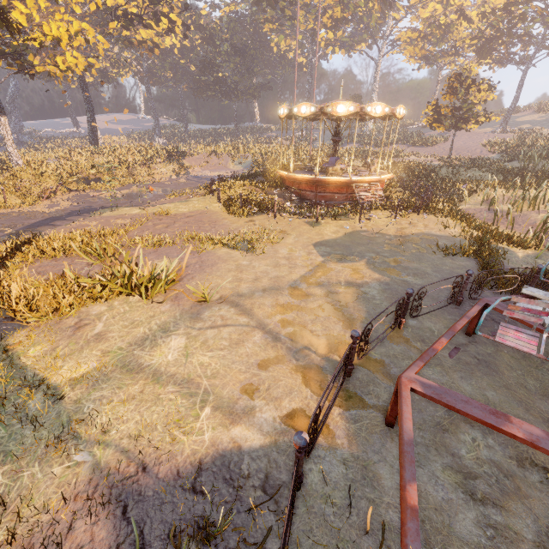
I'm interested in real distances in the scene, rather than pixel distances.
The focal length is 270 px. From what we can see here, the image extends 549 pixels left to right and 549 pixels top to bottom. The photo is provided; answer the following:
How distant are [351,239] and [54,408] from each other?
9.84 m

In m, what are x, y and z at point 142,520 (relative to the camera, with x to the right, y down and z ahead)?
(-1.34, 2.51, 2.80)

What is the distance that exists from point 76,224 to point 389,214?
14.8 meters

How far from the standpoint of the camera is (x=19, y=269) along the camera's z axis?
7.40 metres

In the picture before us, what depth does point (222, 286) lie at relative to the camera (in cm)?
734

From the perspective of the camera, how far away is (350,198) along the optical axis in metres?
16.9

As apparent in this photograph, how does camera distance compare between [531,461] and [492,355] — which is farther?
[492,355]

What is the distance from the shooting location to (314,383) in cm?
468

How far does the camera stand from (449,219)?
44.5 feet

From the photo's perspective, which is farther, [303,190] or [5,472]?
[303,190]

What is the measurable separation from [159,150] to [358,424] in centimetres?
3732

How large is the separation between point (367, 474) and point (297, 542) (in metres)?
1.23

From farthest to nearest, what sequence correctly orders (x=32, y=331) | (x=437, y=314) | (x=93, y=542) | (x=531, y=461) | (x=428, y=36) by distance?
1. (x=428, y=36)
2. (x=437, y=314)
3. (x=32, y=331)
4. (x=531, y=461)
5. (x=93, y=542)

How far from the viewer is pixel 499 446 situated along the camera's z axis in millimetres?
3838

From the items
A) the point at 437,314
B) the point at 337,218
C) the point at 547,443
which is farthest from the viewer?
the point at 337,218

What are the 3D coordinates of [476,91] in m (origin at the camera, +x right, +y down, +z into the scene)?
(17.31, -15.69, 23.52)

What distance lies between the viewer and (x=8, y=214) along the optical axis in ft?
49.4

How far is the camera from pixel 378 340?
5617mm

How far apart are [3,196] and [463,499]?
960 inches

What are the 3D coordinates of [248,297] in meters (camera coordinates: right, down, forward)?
(-0.66, 0.57, 6.94)

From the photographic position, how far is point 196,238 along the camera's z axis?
33.2 ft

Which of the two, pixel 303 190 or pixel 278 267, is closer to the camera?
pixel 278 267

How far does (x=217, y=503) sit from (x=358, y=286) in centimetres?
581
